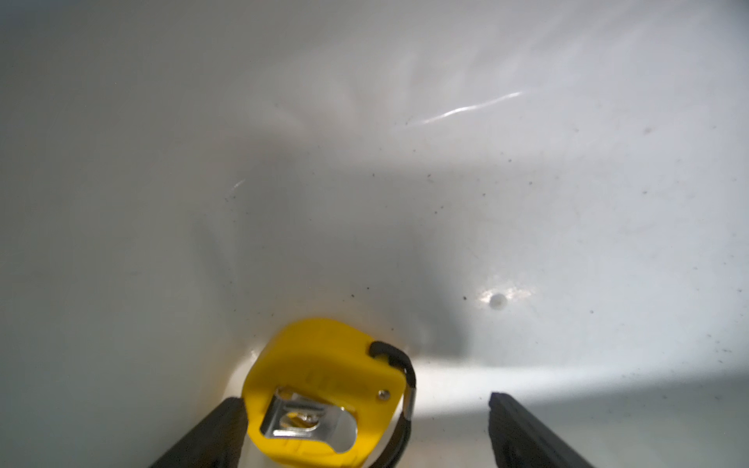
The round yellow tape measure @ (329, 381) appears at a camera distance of 9.0 centimeters.
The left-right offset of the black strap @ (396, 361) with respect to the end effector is 1.2 centimeters right.
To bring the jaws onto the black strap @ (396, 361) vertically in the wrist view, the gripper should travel 0.8 centimeters up.
